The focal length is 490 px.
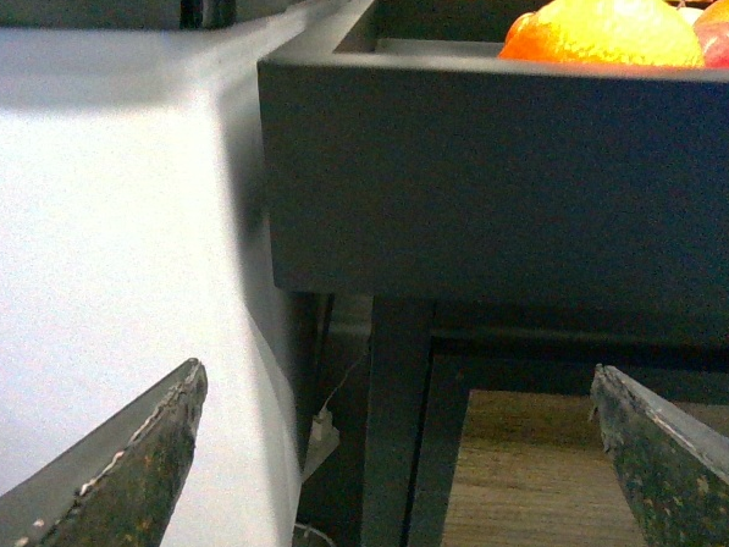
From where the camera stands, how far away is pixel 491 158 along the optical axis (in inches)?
6.50

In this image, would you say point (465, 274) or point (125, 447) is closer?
point (125, 447)

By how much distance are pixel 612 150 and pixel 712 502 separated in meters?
0.122

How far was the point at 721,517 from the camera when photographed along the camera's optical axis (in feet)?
0.226

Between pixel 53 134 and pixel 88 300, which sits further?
pixel 88 300

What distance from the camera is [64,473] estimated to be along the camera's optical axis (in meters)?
0.065

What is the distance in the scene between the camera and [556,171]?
167mm

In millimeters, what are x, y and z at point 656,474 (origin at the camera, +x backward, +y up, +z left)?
(-81, -34, -49)

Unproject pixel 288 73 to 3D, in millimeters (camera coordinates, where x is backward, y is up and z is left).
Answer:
(-151, 62, 24)

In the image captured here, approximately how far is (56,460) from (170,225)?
125 millimetres

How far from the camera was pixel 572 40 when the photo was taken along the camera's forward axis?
20.6 cm

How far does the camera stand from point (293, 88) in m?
0.153

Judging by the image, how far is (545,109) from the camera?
156 mm

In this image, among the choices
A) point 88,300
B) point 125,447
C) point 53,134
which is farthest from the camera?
point 88,300

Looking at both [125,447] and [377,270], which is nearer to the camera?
[125,447]

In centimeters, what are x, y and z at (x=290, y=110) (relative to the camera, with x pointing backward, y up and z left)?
(-15.7, 5.3, 2.4)

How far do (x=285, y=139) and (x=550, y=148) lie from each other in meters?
0.088

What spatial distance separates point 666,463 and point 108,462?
0.086m

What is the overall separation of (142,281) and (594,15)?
21.6cm

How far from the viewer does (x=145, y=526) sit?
0.077 metres

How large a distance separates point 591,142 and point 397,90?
66 millimetres

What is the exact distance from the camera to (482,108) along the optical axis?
0.513 ft

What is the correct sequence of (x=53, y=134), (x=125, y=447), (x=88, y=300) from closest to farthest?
(x=125, y=447)
(x=53, y=134)
(x=88, y=300)
